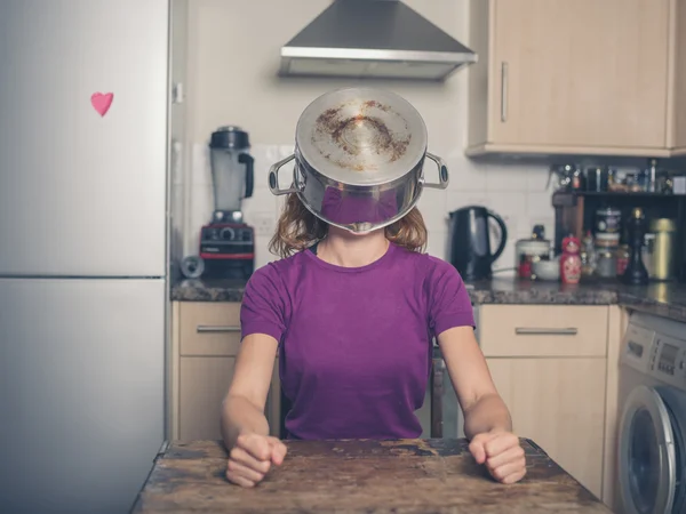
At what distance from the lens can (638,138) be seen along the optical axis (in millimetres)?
2750

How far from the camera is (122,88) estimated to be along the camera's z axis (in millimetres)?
2324

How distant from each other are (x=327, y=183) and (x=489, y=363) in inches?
59.4

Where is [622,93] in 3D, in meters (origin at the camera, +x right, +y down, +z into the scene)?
(0.96, -0.56, 2.74)

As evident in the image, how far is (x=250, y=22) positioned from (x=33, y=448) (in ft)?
5.34

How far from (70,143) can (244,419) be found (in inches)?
58.0

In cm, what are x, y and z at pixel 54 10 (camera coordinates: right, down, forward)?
(-84, -71, 231)

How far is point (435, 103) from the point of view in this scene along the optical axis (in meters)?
2.99

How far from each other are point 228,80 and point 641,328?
1651mm

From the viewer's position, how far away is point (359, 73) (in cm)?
287

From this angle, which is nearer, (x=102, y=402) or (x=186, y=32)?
(x=102, y=402)

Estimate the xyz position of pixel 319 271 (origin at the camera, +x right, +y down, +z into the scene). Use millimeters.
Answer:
(-41, 25, 1397)

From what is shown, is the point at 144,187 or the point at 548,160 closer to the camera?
the point at 144,187

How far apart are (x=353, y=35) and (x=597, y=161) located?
109cm

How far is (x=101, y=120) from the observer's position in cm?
233

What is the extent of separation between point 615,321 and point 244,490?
1.80 metres

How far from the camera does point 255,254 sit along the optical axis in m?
2.90

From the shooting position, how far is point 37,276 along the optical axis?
234cm

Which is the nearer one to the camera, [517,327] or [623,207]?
[517,327]

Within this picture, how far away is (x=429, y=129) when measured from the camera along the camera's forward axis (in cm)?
298

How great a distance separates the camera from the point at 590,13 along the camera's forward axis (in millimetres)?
2711
